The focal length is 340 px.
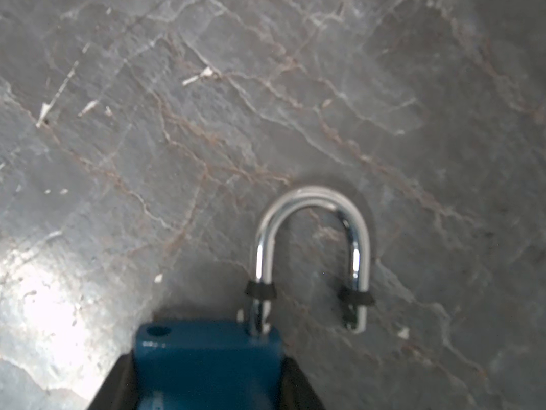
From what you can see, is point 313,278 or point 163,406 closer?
point 163,406

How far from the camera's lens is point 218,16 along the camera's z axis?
0.089 meters

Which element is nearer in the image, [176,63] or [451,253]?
[176,63]

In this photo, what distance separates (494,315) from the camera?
0.113 m

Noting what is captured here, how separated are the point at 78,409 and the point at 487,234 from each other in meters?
0.124

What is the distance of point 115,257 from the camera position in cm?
9.1

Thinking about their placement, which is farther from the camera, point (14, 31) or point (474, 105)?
point (474, 105)

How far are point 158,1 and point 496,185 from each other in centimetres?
10.4

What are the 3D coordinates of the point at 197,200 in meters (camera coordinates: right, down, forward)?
(-0.022, -0.001, 0.093)

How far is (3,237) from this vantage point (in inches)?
3.34

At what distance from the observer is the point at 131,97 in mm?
87

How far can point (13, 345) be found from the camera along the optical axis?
3.50 inches

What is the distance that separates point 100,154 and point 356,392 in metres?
0.096

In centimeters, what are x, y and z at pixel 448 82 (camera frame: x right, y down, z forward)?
(4.6, -3.1, 10.2)

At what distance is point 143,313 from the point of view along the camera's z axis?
3.73 inches

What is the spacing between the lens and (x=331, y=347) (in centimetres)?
10.6

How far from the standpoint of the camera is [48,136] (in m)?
0.084

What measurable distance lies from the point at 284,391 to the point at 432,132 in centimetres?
7.4

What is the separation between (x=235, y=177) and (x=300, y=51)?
0.036 metres

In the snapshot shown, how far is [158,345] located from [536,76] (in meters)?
0.119

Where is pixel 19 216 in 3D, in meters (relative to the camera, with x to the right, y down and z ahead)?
(-0.070, 0.003, 0.085)
